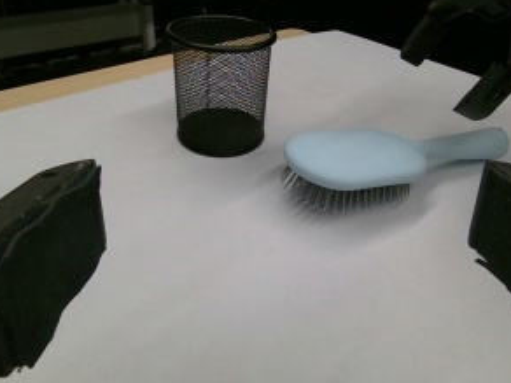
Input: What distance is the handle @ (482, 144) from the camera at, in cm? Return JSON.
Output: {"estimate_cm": 35.5}
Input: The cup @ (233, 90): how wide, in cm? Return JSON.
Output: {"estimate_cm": 7.6}
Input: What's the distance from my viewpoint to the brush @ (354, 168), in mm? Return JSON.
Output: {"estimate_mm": 273}
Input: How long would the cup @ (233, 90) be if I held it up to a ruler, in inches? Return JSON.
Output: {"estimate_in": 5.0}
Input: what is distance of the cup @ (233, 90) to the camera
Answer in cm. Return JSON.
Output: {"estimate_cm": 30.3}
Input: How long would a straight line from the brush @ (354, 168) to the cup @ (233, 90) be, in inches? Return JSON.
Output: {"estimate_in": 4.5}
